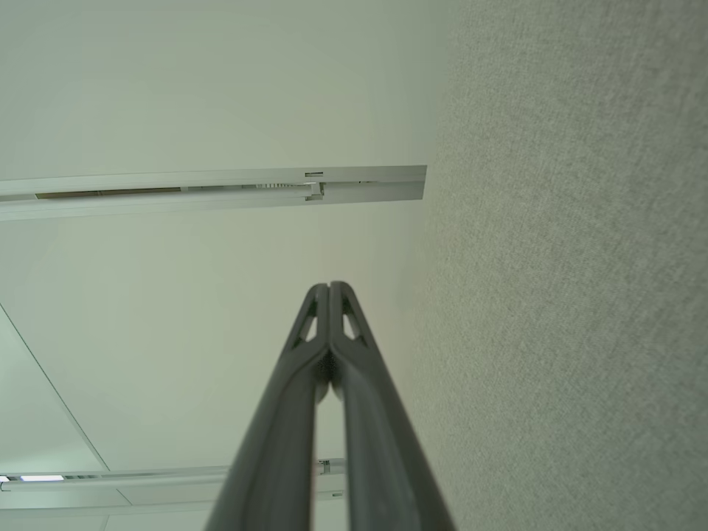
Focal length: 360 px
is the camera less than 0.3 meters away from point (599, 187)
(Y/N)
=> Y
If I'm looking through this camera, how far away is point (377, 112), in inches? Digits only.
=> 25.8
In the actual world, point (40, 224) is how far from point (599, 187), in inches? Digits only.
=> 37.1
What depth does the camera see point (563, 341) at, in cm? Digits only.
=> 19.8
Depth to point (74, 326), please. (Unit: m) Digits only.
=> 0.852
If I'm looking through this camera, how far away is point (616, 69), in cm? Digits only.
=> 16.0
